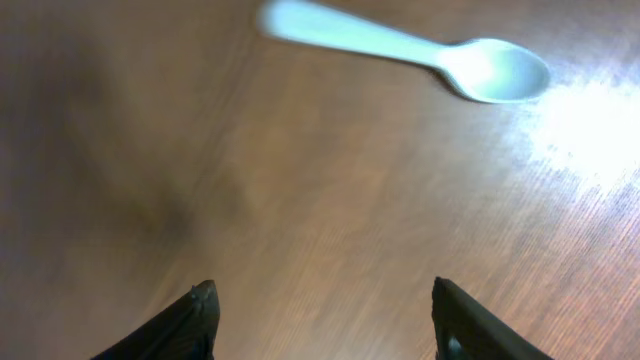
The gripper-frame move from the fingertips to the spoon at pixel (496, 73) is 0.102 m to the right, 0.049 m up and 0.122 m forward.
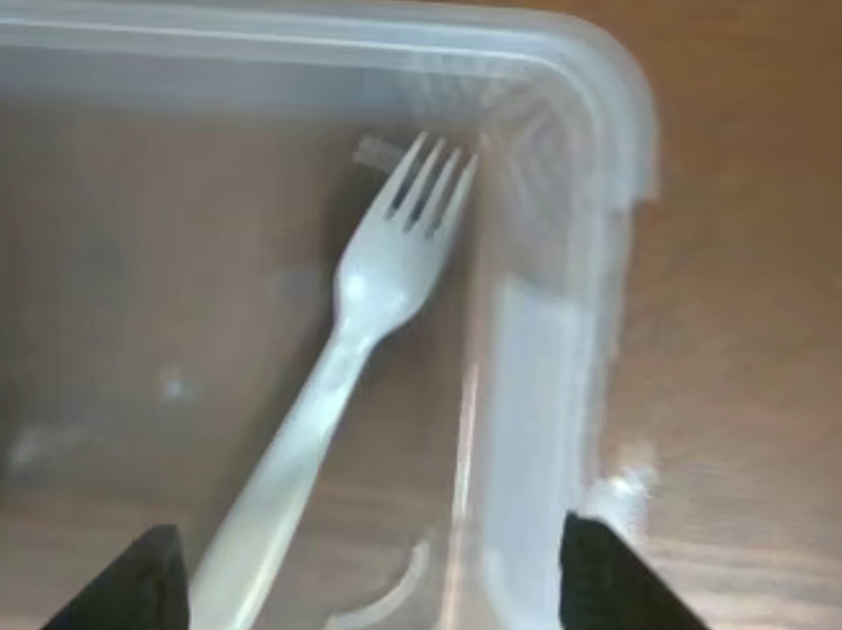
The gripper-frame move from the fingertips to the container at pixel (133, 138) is 0.063 m to the left, 0.005 m up and 0.158 m forward.
